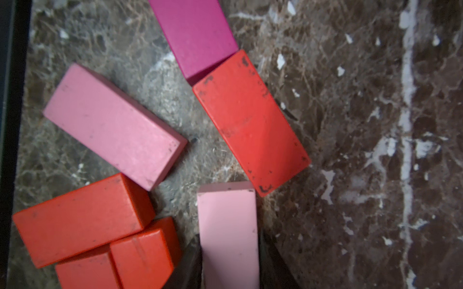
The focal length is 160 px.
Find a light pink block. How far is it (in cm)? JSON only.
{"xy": [228, 233], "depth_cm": 8.1}
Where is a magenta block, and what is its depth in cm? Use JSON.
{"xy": [195, 35], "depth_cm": 7.5}
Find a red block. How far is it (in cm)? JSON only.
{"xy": [250, 120], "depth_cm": 7.8}
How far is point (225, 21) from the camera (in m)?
0.07
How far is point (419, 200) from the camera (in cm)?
9.7
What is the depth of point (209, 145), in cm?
9.4
